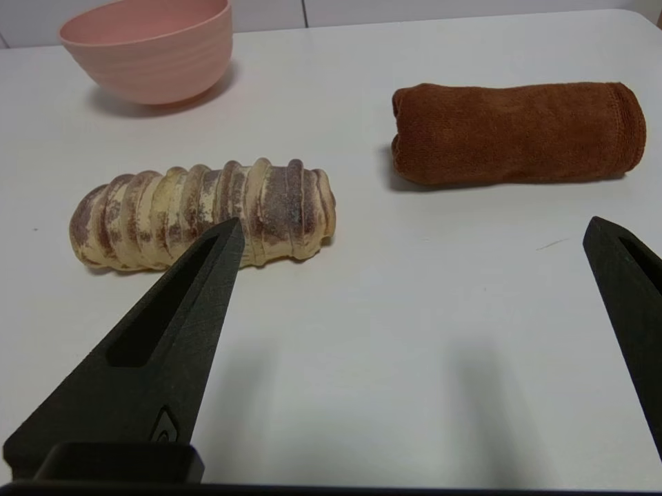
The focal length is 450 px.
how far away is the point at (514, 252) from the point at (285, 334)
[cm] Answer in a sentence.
They're about 13.5 centimeters apart.
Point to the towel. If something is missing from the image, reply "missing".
(518, 133)
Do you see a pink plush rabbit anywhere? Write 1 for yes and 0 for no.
0
